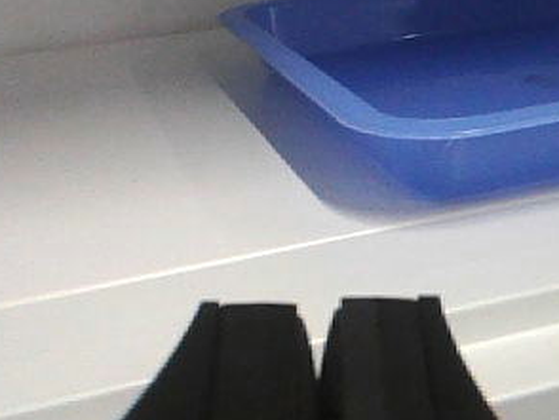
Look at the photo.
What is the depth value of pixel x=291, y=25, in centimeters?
50.1 cm
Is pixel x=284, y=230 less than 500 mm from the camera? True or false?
True
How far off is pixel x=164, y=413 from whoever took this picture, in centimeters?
9.1 cm
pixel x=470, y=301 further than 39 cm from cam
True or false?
False
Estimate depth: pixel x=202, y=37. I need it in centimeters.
58.7 cm
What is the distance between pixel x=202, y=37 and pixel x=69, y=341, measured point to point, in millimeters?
364 mm
